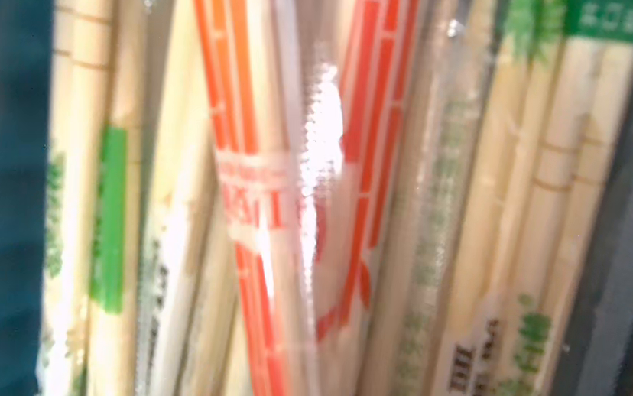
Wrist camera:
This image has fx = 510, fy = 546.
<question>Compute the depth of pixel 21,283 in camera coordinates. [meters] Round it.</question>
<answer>Roughly 0.11 m from the viewpoint.</answer>
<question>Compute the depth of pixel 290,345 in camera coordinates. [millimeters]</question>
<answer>I'd estimate 76 mm.</answer>
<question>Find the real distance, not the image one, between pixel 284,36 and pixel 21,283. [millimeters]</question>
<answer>Just about 77 mm.</answer>
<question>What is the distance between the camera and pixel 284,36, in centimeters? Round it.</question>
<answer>It's about 7 cm away.</answer>
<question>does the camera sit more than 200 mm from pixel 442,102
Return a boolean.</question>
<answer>False</answer>
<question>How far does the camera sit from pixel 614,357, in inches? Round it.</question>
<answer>About 3 in from the camera.</answer>
